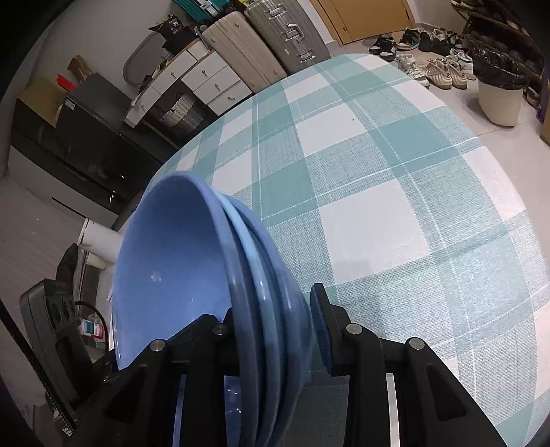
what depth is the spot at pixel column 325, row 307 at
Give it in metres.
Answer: 0.091 m.
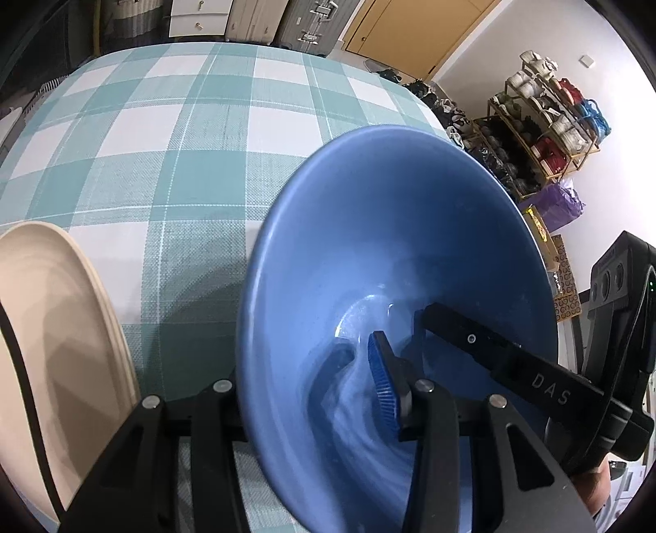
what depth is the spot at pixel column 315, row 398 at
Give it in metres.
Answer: 0.120 m.
